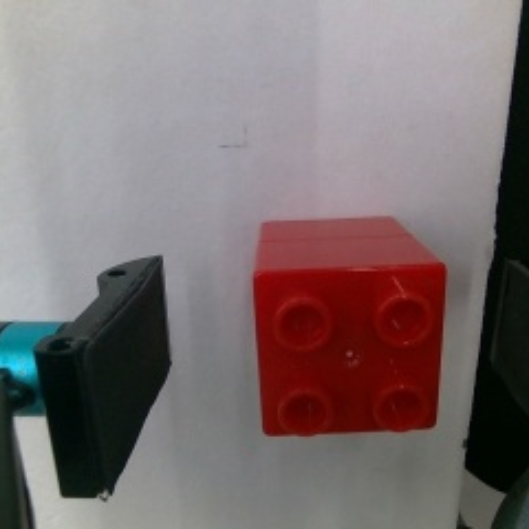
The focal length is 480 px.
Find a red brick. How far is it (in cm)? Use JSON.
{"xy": [347, 325], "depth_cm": 7.7}
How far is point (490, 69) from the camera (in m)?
0.104
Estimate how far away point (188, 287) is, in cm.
11.9
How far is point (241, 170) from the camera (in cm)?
11.1
